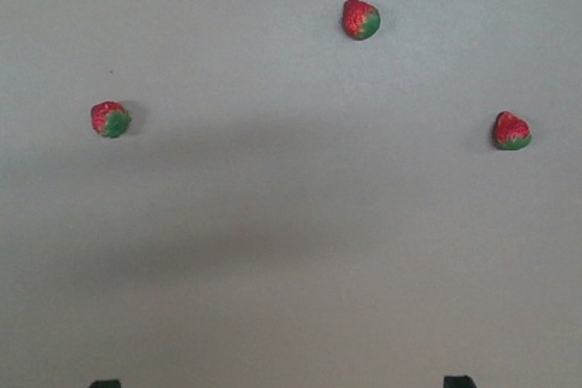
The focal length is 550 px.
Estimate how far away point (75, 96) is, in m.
0.51
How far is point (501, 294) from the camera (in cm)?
55.7
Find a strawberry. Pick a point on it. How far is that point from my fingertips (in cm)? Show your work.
Where the fingertips would meet: at (283, 385), depth ≈ 16.4 cm
Strawberry: at (361, 20), depth ≈ 47.5 cm
Ahead = object depth - fingertip depth = 47.5 - 16.4 = 31.1 cm
Right of the fingertips ≈ 4.8 cm
Down from the fingertips ≈ -20.6 cm
Straight-line distance = √(ahead² + right² + down²) = √(31.1² + 4.8² + (-20.6)²) = 37.6 cm
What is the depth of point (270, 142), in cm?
52.0
